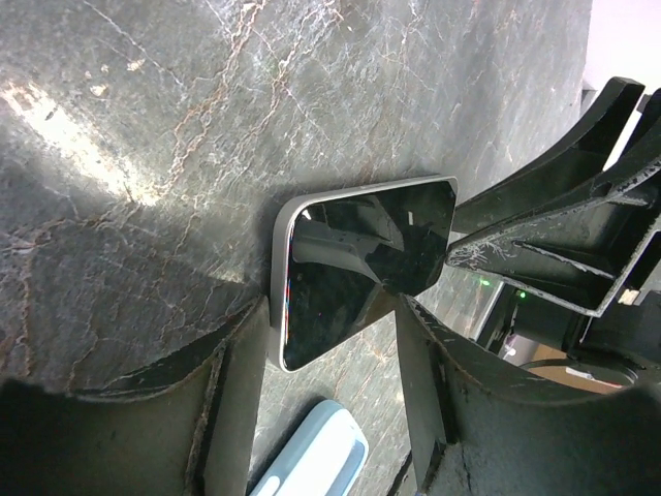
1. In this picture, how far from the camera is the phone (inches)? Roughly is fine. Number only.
7
